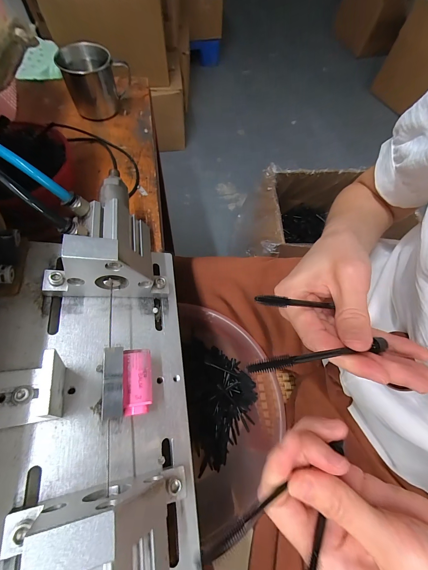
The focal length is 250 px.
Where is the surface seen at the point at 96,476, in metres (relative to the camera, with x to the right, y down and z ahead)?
(-0.084, 0.136, 0.178)

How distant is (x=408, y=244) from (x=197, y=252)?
93.4 cm

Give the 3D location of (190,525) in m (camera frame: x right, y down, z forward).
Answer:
(-0.017, 0.176, 0.183)

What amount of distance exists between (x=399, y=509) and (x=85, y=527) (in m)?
0.17

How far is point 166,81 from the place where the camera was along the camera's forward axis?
1.28 metres

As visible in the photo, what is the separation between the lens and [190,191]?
1327mm

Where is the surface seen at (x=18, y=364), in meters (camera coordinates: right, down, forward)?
(-0.149, 0.061, 0.191)

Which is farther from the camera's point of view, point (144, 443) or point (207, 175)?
point (207, 175)

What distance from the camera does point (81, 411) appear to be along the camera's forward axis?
193 mm

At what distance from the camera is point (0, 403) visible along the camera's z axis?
0.17 metres

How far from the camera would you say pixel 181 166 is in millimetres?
1381

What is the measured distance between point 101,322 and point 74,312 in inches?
0.97

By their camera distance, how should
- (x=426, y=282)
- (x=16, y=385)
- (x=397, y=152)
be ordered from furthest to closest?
(x=397, y=152)
(x=426, y=282)
(x=16, y=385)

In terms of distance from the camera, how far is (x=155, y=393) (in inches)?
8.59

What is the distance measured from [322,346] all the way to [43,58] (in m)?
1.37

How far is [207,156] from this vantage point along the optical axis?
1449 mm

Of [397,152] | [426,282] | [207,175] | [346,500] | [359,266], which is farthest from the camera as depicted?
[207,175]

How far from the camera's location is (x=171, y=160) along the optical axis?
1.38m

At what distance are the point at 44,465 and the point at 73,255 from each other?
0.479 ft

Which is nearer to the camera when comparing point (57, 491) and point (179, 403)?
point (57, 491)

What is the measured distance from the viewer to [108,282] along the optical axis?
216 millimetres

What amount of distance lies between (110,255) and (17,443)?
0.471ft

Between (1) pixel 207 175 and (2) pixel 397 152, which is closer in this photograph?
(2) pixel 397 152
